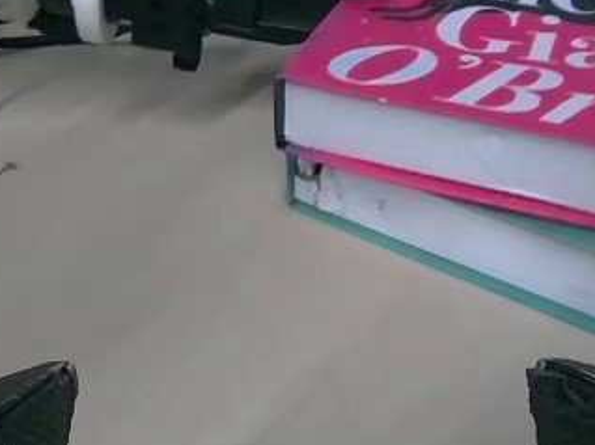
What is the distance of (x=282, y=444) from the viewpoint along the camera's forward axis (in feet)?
0.713

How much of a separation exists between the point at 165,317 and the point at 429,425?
0.098 m

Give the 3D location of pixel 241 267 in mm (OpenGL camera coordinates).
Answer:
(-21, -17, -277)

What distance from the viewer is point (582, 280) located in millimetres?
252

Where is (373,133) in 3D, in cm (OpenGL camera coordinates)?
(2.6, 3.1, -26.7)

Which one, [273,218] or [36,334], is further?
[273,218]

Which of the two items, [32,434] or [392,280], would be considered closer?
[32,434]

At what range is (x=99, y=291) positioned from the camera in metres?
0.267

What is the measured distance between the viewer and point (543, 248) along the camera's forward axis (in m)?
0.253

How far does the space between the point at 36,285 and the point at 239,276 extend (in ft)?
0.252

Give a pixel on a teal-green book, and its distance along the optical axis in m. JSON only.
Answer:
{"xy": [579, 263], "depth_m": 0.249}

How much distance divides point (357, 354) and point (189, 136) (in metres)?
0.145

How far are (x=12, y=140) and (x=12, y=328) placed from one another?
120 millimetres

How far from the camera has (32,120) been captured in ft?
1.150

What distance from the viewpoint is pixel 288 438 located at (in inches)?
8.63

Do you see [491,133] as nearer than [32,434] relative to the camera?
No

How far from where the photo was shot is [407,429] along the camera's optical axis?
0.730 ft

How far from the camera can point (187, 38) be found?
1.003 feet
